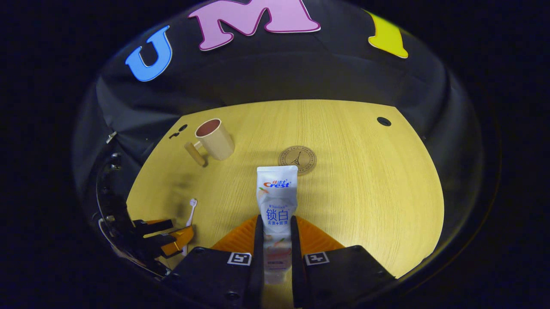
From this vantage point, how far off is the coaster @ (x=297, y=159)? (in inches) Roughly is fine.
13 inches
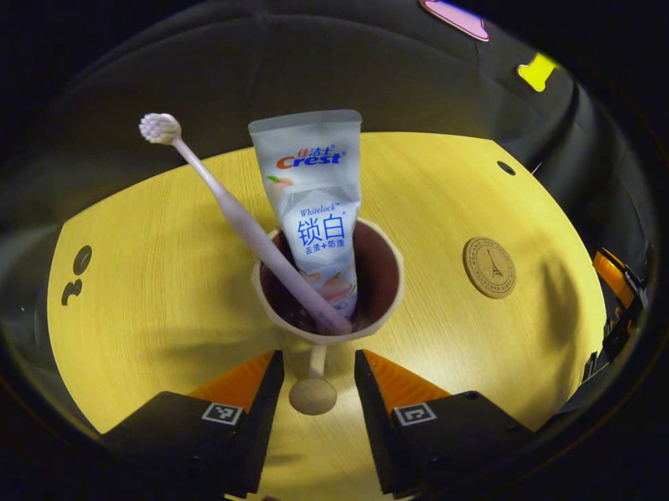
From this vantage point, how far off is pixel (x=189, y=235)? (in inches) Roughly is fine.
8 inches
